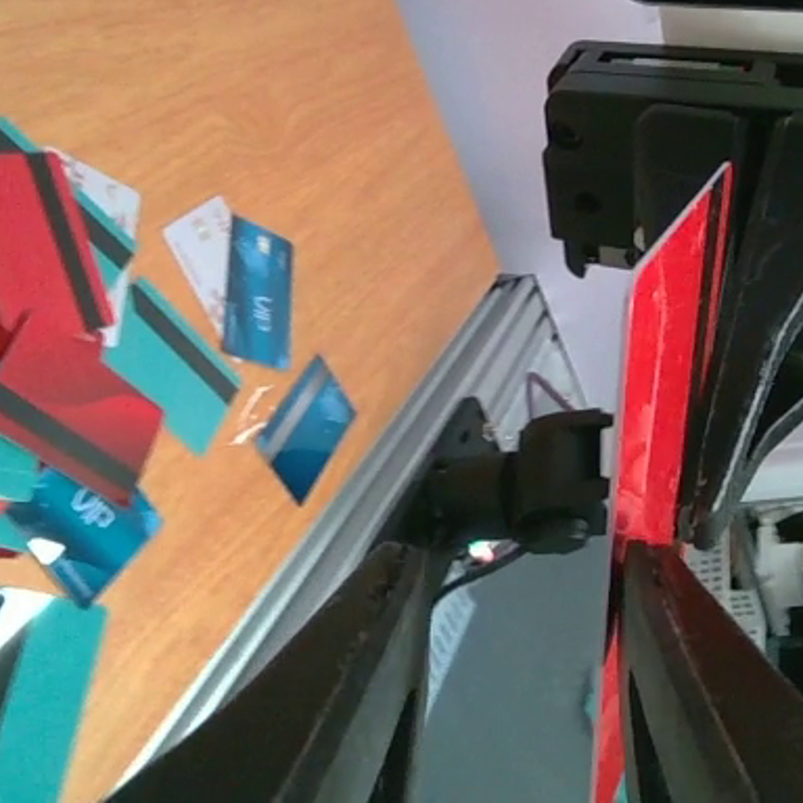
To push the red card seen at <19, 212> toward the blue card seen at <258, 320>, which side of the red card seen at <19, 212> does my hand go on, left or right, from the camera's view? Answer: left
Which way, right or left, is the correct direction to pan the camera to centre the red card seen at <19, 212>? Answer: left
